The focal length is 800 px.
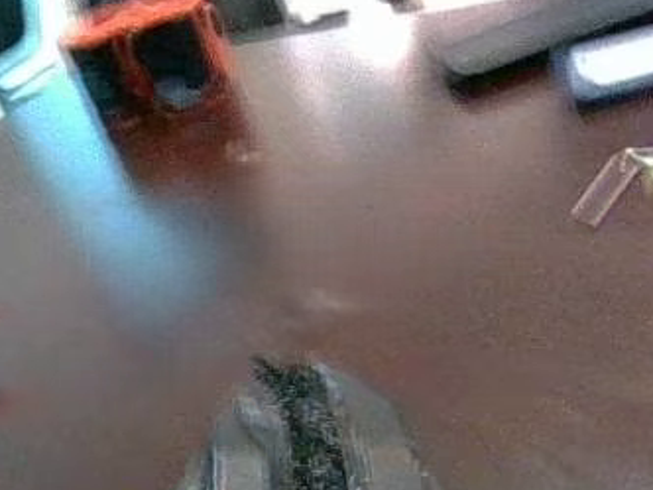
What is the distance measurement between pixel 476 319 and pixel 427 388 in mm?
40

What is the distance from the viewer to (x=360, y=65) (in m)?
0.619

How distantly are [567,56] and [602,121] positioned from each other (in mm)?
84

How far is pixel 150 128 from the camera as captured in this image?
668 mm

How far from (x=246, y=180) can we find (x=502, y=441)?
0.291 meters

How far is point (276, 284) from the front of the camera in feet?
1.197

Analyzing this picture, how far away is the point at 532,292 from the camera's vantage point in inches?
11.80

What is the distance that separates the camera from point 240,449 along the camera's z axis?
8.4 centimetres

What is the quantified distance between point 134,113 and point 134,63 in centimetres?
4.7

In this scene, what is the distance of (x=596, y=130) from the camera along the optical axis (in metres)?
0.401

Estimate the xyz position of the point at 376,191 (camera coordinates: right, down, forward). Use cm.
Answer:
(2.5, -2.6, 41.9)

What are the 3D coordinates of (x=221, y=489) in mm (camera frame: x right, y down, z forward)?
(-11, 25, 78)

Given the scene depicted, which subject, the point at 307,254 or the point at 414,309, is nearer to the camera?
the point at 414,309

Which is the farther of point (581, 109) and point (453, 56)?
point (453, 56)

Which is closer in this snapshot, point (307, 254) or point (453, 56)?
point (307, 254)

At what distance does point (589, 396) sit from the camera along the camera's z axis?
0.244 m

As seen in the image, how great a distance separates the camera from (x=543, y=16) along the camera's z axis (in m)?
0.541

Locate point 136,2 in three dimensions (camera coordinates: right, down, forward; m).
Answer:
(-0.166, -0.210, 0.695)

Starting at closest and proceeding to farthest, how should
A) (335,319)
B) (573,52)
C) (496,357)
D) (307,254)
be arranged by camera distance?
1. (496,357)
2. (335,319)
3. (307,254)
4. (573,52)

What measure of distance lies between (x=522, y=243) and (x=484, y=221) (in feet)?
0.095

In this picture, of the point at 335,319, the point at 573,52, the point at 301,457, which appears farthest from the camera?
the point at 573,52

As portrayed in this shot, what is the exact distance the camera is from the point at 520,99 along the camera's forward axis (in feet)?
1.532

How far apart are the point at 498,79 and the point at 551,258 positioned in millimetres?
215
